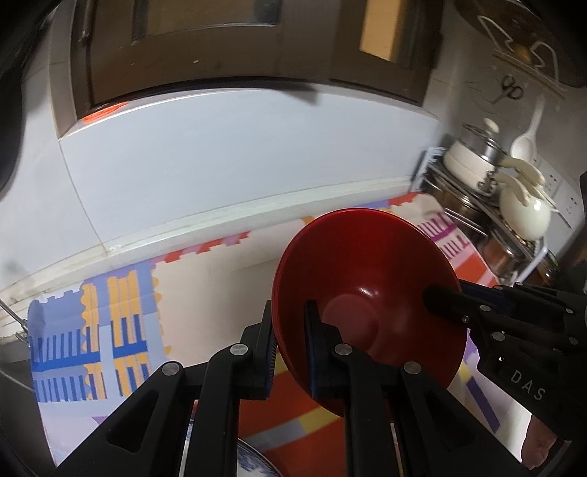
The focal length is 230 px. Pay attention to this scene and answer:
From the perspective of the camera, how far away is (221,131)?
0.258 metres

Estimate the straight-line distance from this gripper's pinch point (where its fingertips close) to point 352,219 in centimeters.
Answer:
6.7

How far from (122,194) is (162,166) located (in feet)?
0.232

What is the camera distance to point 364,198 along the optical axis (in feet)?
1.577

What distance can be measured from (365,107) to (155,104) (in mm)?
330

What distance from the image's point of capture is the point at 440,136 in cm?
47.5

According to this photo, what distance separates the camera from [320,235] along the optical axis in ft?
0.443

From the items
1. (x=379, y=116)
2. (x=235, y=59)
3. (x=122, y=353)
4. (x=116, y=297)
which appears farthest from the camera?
(x=379, y=116)

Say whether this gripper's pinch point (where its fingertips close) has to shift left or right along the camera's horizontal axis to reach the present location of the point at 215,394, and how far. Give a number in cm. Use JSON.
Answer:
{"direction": "left", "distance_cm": 2.2}

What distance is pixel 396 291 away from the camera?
0.487 feet

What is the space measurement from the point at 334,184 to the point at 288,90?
0.220 meters

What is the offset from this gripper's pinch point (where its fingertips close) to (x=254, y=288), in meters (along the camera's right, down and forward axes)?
(-0.052, 0.022, 0.188)

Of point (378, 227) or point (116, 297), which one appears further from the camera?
point (116, 297)

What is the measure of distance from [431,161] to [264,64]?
0.479 m

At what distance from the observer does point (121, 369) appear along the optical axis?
7.96 inches

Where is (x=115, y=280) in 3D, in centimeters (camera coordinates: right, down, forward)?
(-28.3, 5.0, 28.0)

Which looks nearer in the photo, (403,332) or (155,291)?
(403,332)

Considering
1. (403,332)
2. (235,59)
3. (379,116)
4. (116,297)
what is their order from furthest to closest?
(379,116) → (116,297) → (235,59) → (403,332)

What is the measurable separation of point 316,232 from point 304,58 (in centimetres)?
22.8

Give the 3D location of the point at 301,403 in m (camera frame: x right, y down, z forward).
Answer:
(0.012, 0.180, 0.218)

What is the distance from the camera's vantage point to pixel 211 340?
0.260 meters

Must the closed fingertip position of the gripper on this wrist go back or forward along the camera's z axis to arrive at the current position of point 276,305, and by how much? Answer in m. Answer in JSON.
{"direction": "back", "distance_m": 0.035}

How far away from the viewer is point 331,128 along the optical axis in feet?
1.089

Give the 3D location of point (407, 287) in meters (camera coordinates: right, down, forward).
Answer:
(0.082, 0.027, 0.143)

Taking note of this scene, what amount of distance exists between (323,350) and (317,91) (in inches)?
13.17

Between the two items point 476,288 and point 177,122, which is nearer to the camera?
point 476,288

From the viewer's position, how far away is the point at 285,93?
0.839ft
